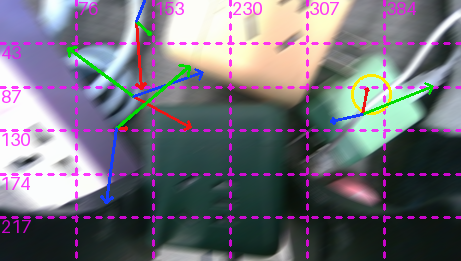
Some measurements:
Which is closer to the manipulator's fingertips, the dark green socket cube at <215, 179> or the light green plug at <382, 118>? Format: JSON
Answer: {"estimate": "dark green socket cube"}
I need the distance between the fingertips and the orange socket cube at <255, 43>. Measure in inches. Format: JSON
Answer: {"estimate_in": 3.3}
